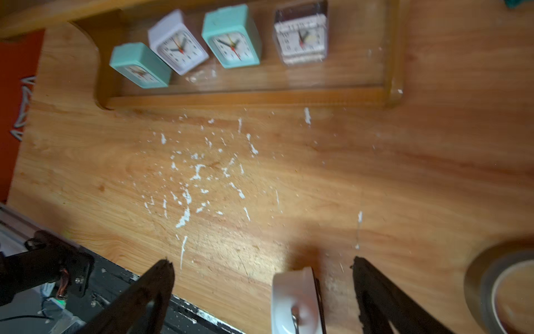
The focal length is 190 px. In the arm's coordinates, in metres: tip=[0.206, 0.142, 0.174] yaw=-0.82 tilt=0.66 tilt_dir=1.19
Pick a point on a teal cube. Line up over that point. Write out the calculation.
Teal cube: at (134, 60)
Where the gripper would land: (301, 219)
Error right in the picture ≈ -0.225 m
Error up in the picture ≈ 0.209 m
Picture right, in the arm's axes = (cos(yaw), sin(yaw)) = (cos(-0.82), sin(-0.82)) = (0.682, -0.731)
Picture up, in the arm's axes = (-sin(yaw), cos(yaw)) = (0.731, 0.682)
Move = error right * picture right + error up * picture up = -0.225 * (0.682, -0.731) + 0.209 * (0.731, 0.682) = (-0.001, 0.307) m
Goal = tip + move = (0.206, 0.142) + (-0.001, 0.307) = (0.205, 0.449) m
Distance to move = sqrt((-0.001)^2 + 0.307^2) = 0.307 m
Already lined up (within 0.02 m)? 0.307 >= 0.02, so no
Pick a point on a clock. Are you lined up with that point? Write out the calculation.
Clock: at (175, 43)
Where the gripper would land: (301, 219)
Error right in the picture ≈ -0.166 m
Error up in the picture ≈ 0.230 m
Picture right, in the arm's axes = (cos(yaw), sin(yaw)) = (cos(-0.82), sin(-0.82)) = (0.682, -0.731)
Picture up, in the arm's axes = (-sin(yaw), cos(yaw)) = (0.731, 0.682)
Move = error right * picture right + error up * picture up = -0.166 * (0.682, -0.731) + 0.230 * (0.731, 0.682) = (0.055, 0.278) m
Goal = tip + move = (0.206, 0.142) + (0.055, 0.278) = (0.261, 0.420) m
Distance to move = sqrt(0.055^2 + 0.278^2) = 0.283 m
Lined up (within 0.02 m)? 0.283 >= 0.02, so no
